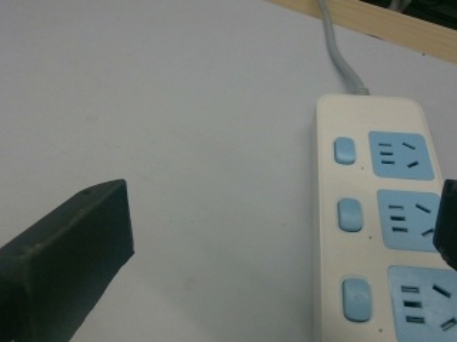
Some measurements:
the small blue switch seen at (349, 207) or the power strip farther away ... the small blue switch
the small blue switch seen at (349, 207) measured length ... 0.7 inches
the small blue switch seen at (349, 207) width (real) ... 0.5 inches
